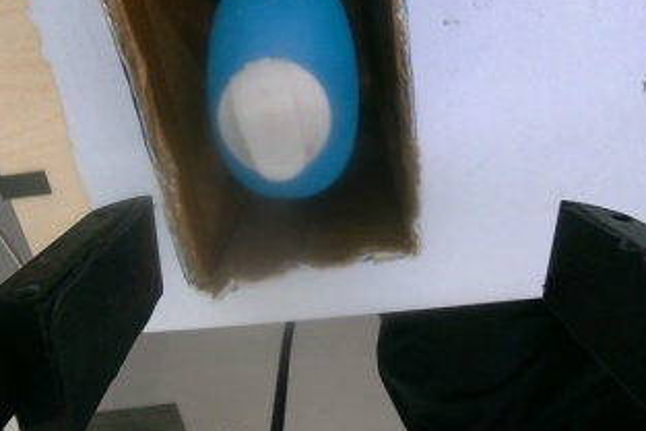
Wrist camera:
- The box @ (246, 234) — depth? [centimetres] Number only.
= 21.8
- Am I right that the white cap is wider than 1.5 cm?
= yes
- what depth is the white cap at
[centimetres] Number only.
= 12.3
